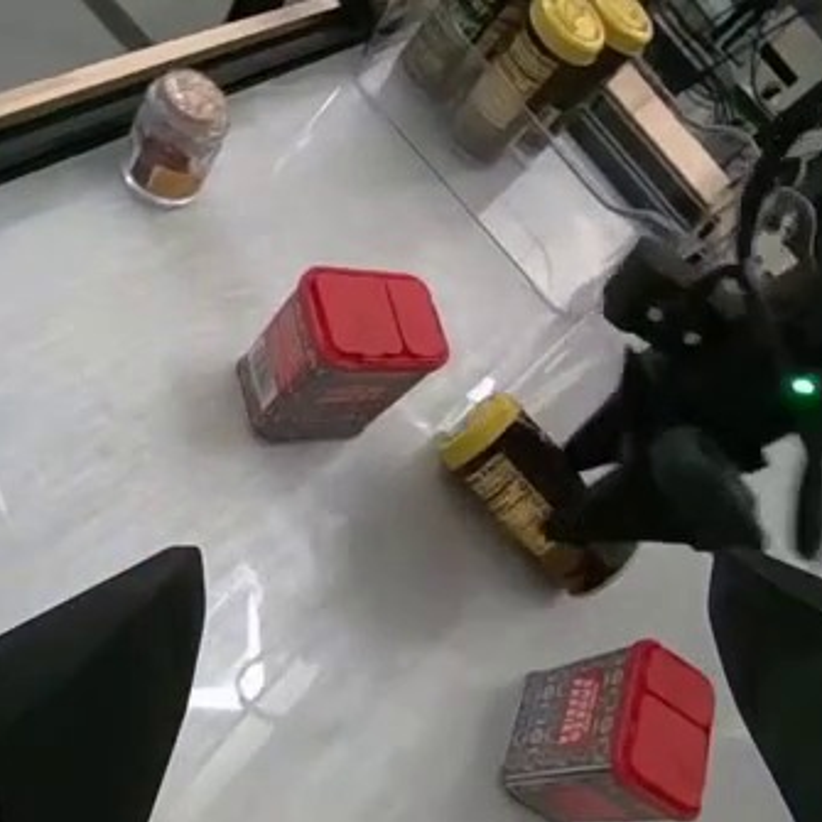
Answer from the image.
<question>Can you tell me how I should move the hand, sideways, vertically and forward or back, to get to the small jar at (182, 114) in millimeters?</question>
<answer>Left: 108 mm, up: 76 mm, forward: 298 mm</answer>
